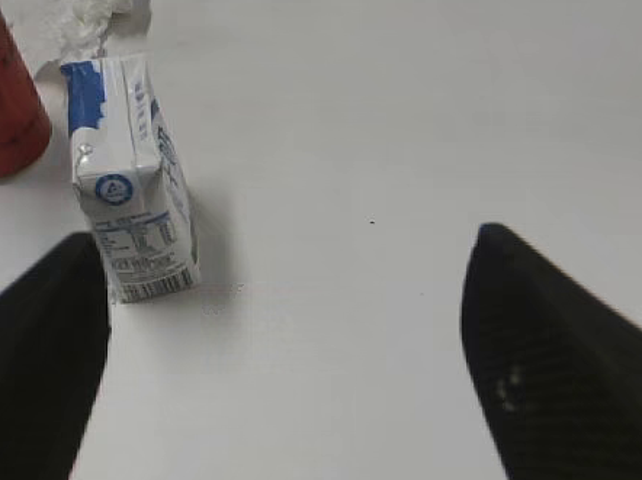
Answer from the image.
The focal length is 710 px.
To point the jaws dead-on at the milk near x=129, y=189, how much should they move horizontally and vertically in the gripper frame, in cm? 5.6 centimetres to the left, 5.2 centimetres down
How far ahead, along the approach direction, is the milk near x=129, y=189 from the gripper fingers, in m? about 0.132 metres
